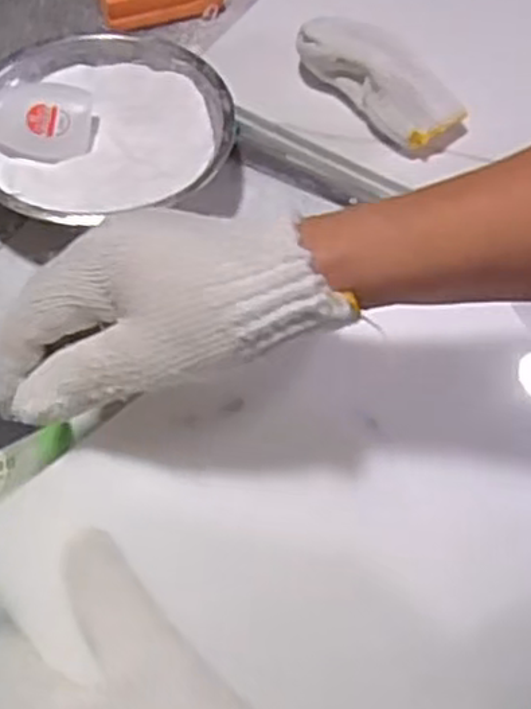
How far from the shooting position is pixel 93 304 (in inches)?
13.16

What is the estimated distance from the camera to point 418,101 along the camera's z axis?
1.809 ft

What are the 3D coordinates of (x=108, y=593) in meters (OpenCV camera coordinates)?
(-0.059, 0.085, 0.344)

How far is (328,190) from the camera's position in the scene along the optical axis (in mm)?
563

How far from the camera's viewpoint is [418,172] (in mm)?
560

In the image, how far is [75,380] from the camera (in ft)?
1.11

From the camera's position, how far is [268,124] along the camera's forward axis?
0.57 meters

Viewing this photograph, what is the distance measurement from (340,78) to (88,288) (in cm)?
30.1

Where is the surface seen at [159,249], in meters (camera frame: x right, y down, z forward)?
(-0.041, -0.041, 0.335)

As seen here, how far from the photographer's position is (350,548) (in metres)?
0.43

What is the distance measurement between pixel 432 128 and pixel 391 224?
23.6cm

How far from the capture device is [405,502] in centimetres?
44.2

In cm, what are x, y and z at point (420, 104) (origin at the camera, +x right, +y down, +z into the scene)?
(9.7, -15.8, 55.1)

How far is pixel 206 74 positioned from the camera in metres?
0.55
